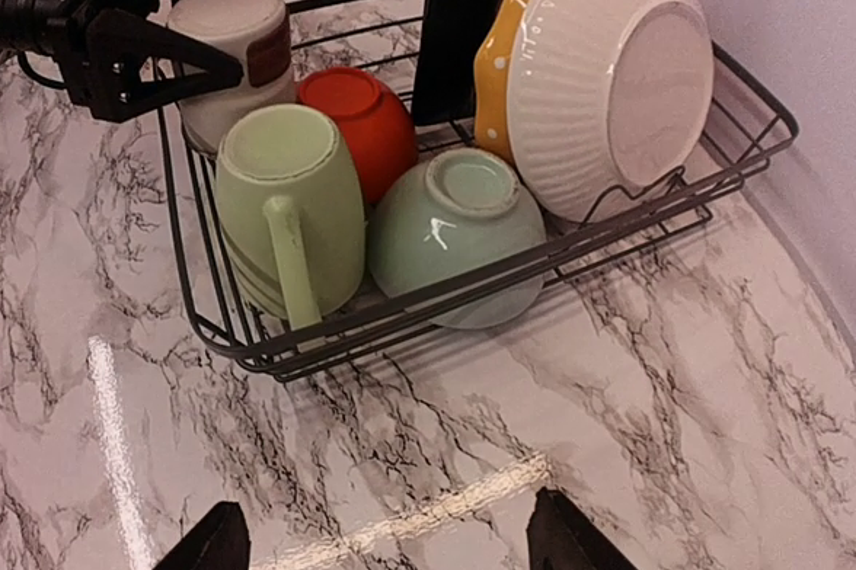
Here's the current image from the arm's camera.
1. Say someone nudges the mug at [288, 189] straight away from the middle of the picture. Would it slide left or right?
left
2. Suppose two copies of the mug slid sideways at the same speed in opposite directions. Which way, left or right, is the one that exits the photo first going?
left
